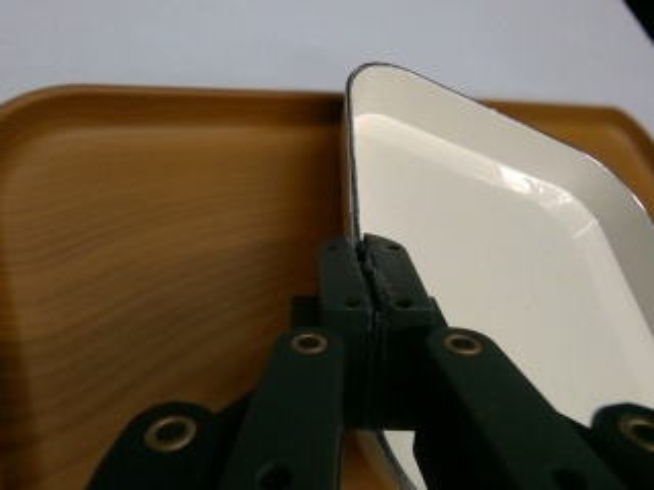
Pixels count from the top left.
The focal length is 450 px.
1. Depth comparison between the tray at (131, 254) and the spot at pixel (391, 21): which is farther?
spot at pixel (391, 21)
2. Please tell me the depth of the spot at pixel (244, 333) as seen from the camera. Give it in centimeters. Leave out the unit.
12.6
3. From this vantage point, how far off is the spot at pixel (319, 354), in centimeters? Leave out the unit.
6.9
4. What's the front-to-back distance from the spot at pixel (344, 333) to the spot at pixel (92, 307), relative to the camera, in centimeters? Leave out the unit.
3.1
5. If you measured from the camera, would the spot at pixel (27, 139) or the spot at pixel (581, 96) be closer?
spot at pixel (27, 139)
